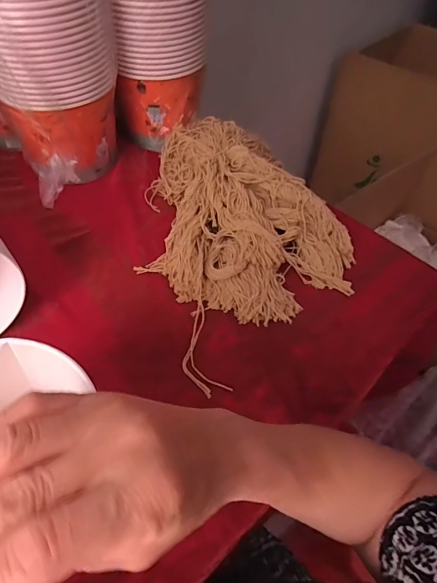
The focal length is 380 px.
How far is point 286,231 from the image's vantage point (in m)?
0.518

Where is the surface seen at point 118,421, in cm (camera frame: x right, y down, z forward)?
(-4.3, 5.6, 16.6)

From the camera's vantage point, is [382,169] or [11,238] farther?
[382,169]

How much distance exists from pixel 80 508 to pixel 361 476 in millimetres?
224

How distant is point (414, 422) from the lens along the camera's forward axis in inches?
24.07

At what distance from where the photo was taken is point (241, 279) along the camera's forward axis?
480 millimetres

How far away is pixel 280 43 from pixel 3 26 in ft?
4.554

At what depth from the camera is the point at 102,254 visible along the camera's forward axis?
526mm

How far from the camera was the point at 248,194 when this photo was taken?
51.8cm

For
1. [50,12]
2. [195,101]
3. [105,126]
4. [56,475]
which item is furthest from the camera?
[195,101]

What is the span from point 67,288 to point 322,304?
324 millimetres

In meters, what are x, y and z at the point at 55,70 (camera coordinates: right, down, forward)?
(-0.207, -0.281, 0.479)

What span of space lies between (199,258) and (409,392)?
0.405m

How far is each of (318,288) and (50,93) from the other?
43.1 cm

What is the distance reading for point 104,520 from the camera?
13.7 centimetres

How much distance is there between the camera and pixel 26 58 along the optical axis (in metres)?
0.455

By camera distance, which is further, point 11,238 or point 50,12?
point 11,238

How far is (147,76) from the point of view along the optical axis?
22.80 inches

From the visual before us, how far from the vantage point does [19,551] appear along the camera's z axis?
12.6 centimetres

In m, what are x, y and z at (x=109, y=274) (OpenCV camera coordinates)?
(-0.144, -0.023, 0.504)

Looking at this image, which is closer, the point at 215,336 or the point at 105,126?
the point at 215,336

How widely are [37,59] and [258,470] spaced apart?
1.694 feet

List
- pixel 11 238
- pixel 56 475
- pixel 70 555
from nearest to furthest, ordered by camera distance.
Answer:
1. pixel 70 555
2. pixel 56 475
3. pixel 11 238
